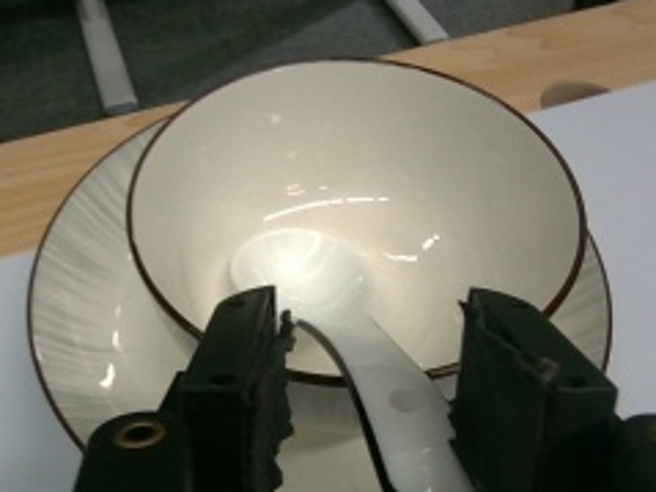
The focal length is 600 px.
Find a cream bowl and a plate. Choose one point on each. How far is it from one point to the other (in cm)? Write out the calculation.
Cream bowl: pixel (352, 149), depth ≈ 19.3 cm
Plate: pixel (111, 347), depth ≈ 18.7 cm
Offset in the image plane ≈ 9.9 cm
Depth offset = 19.3 − 18.7 = 0.6 cm
Total distance = √(offset in the image plane² + depth offset²) = √(9.9² + 0.6²) = 9.9 cm
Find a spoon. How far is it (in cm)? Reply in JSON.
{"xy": [297, 259], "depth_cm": 19.2}
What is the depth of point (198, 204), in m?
0.17
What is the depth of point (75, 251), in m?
0.20
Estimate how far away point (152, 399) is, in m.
0.18
